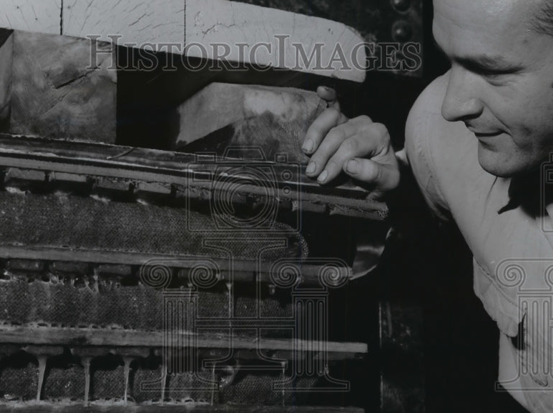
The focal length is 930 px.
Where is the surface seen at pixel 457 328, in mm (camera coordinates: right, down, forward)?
(225, 152, 1172)

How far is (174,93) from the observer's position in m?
1.08

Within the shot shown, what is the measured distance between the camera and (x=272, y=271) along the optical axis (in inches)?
41.3

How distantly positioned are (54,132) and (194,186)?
0.16 metres

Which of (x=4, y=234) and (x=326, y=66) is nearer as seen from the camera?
(x=4, y=234)

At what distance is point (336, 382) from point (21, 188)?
424 mm

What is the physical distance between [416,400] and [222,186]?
1.23 ft

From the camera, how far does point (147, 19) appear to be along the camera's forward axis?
1052mm

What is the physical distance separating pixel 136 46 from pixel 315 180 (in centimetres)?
26

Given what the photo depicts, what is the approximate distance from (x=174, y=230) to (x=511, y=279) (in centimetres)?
41

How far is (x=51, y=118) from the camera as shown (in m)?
1.00

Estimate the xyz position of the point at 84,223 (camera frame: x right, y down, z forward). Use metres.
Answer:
(-0.20, 0.02, 0.98)

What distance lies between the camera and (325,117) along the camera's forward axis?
111 centimetres

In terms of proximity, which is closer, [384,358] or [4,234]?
[4,234]

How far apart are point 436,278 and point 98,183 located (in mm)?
454

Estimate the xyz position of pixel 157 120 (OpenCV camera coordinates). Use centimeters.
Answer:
(-14, -10, 107)

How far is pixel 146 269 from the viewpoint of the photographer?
997 mm

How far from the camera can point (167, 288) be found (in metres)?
1.01

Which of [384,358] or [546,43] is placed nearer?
[546,43]

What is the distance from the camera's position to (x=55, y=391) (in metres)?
0.96

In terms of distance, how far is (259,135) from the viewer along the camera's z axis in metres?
1.07
